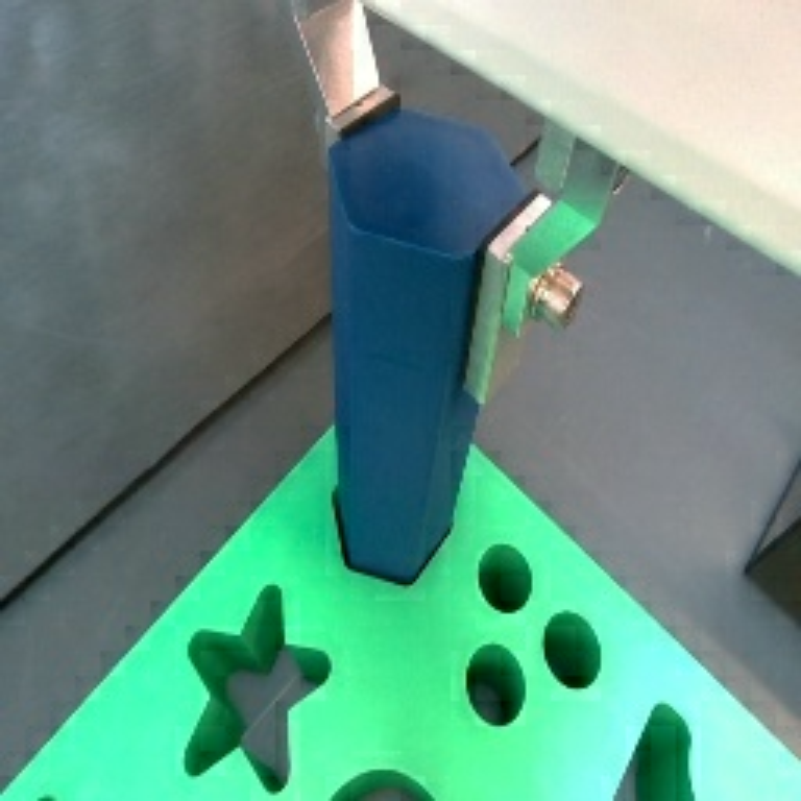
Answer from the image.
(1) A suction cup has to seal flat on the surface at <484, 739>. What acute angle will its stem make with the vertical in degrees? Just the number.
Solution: 3
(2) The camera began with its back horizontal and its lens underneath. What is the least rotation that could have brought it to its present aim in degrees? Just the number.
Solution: 36
